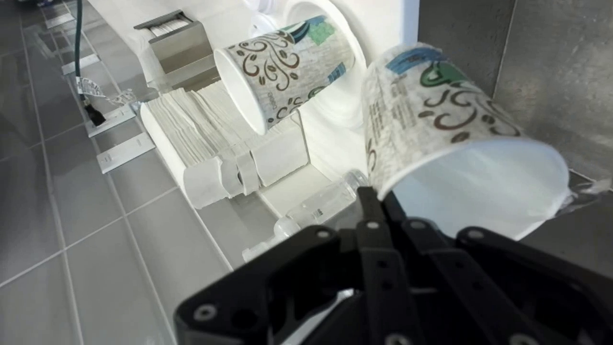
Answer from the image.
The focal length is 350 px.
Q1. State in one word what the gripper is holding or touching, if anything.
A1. Cup

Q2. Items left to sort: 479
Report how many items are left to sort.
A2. There are 479 items left to sort.

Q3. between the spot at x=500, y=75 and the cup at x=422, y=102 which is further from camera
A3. the spot at x=500, y=75

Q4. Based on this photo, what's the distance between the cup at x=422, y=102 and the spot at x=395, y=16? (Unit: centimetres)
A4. 14.2 cm

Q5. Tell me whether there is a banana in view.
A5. No, there is no banana in view.

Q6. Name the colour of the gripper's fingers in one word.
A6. Black

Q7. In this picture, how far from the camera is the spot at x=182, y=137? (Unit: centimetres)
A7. 52.8 cm

